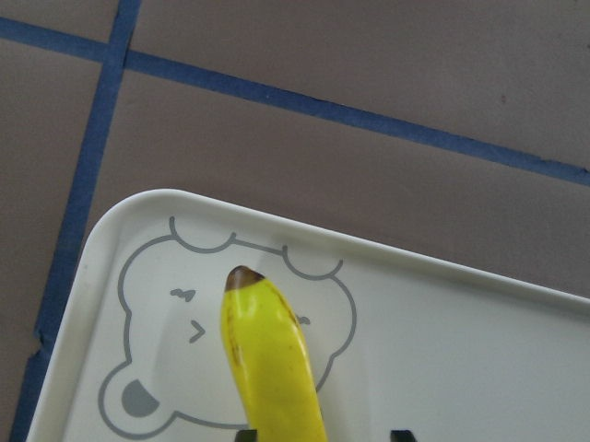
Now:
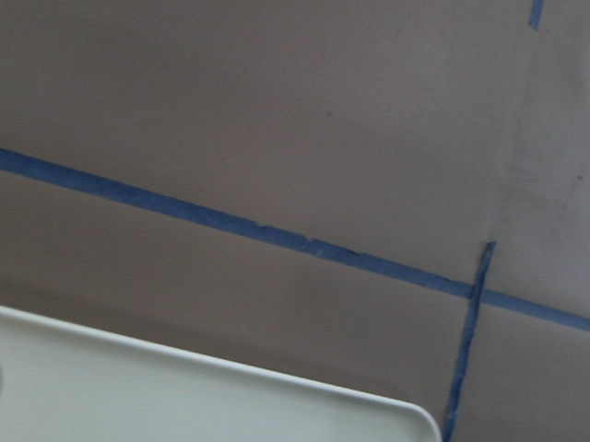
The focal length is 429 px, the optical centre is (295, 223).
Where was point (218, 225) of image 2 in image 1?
[509, 160]
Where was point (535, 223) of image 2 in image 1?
out of view
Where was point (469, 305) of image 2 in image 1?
out of view
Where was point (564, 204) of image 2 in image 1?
out of view
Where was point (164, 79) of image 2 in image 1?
[446, 24]
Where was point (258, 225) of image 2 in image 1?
[544, 158]
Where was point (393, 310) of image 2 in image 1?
out of view
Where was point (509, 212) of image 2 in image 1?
out of view
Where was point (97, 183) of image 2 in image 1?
[403, 126]
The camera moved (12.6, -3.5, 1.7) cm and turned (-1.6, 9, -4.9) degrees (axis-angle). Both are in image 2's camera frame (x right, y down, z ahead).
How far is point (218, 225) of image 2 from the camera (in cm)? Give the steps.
Same point in image 1: (509, 160)
Lens distortion: small
Corrected for the turn = (509, 160) rotated by (1.6, -9, 4.9) degrees = (436, 167)
Disparity in x = 436 - 218 = 218 px
Pixels from centre = 436 - 295 = 141 px
Depth = (focal length * move right - pixels from centre * move ahead) / disparity = (429 * 12.6 - 141 * 1.7) / 218 = (5405.4 - 239.7) / 218 = 5165.7 / 218 = 23.7 cm
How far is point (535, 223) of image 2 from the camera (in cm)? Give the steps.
Same point in image 1: out of view, so can't triangulate
Depth ~ 32.2 cm
